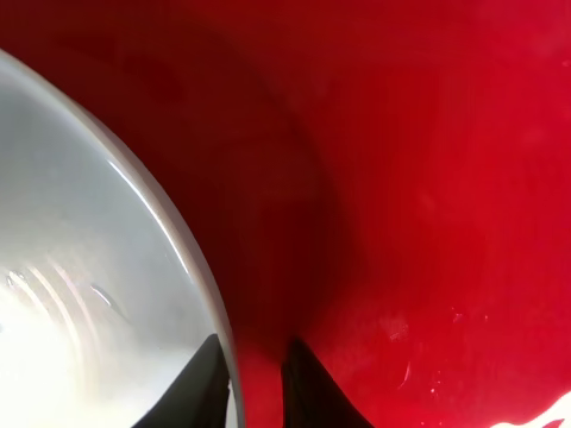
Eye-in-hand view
**In this picture, how far from the camera is the point at <89, 244>?
(A) 6 centimetres (B) 10 centimetres**
B

**Which sits further from the lens, the point at <31, 293> or the point at <552, 231>?
(A) the point at <31, 293> (B) the point at <552, 231>**
A

**Where along the depth axis is the point at <443, 189>, counting from the camera?
(A) 14 centimetres (B) 9 centimetres**
B

**Camera distance of the point at <403, 290>?
(A) 24 centimetres (B) 9 centimetres (C) 15 centimetres**
B

**Looking at this photo, what's the depth of the point at <324, 165>?
(A) 5 centimetres (B) 9 centimetres**
B

